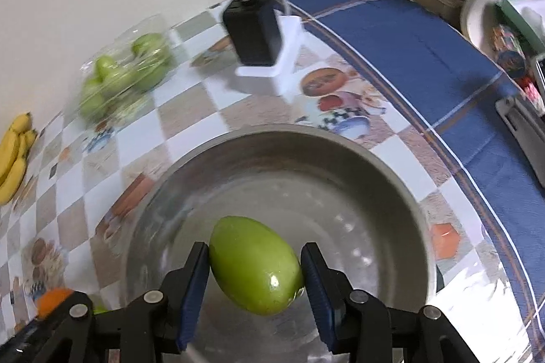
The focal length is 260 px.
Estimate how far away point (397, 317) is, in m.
0.066
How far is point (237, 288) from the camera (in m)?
0.098
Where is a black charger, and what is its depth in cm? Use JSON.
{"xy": [250, 20], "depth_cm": 18.4}
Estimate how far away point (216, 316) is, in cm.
18.4
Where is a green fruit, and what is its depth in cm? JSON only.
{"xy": [255, 266], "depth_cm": 9.7}
